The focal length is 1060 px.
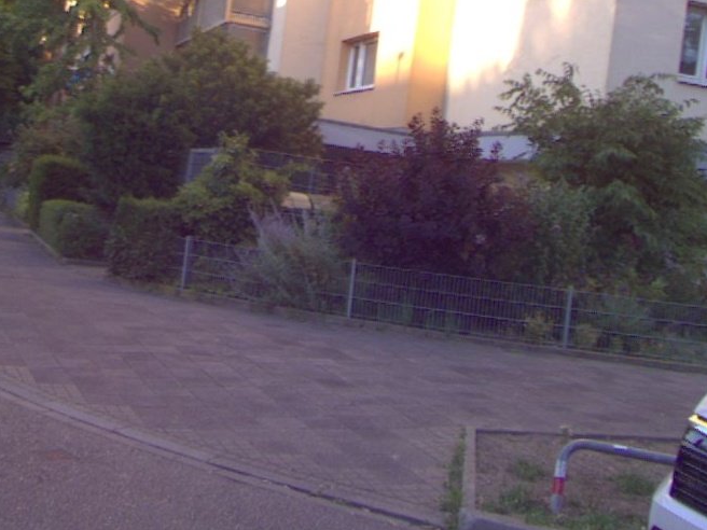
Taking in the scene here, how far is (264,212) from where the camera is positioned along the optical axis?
14.4 m

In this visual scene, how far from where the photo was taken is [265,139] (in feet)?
60.9

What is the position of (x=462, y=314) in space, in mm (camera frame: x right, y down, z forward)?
(1366, 589, 13973)

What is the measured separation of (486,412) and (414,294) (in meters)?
4.44

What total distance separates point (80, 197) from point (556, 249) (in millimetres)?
10956

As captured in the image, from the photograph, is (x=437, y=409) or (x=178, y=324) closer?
(x=437, y=409)

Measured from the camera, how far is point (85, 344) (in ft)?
31.8

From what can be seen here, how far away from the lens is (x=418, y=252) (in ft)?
41.7

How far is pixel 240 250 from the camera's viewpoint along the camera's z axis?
14470mm

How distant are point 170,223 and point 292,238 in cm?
220

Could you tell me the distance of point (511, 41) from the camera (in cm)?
2005

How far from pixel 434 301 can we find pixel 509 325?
965 millimetres

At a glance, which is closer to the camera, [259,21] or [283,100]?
[283,100]

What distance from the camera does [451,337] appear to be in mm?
12616

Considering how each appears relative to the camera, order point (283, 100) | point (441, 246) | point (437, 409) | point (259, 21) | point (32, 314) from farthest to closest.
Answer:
point (259, 21) > point (283, 100) > point (441, 246) > point (32, 314) > point (437, 409)

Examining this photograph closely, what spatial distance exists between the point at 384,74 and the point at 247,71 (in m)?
5.33

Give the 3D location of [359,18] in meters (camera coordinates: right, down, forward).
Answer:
(0.11, -5.59, 24.95)

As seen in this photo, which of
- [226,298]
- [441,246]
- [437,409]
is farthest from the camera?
[226,298]

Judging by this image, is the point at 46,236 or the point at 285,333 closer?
the point at 285,333

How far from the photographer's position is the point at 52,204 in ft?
64.4

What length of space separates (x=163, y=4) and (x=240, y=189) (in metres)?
20.1

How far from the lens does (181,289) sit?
14.1 m

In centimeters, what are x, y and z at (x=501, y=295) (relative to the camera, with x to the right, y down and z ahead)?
(202, 40, 1517)
